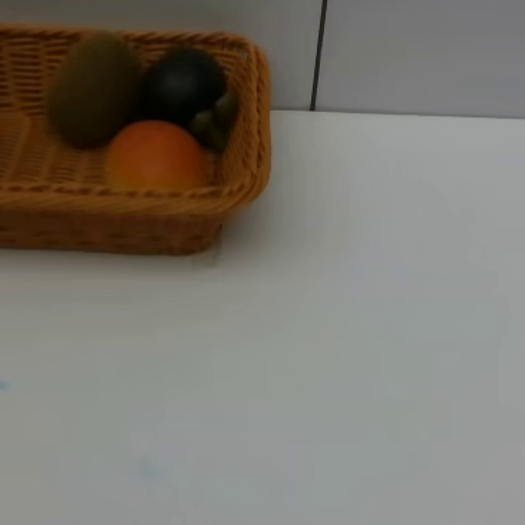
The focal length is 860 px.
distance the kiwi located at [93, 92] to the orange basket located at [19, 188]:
14.2 cm
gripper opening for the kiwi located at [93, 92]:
6.1 cm
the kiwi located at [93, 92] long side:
8.8 cm
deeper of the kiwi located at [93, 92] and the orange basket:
The kiwi
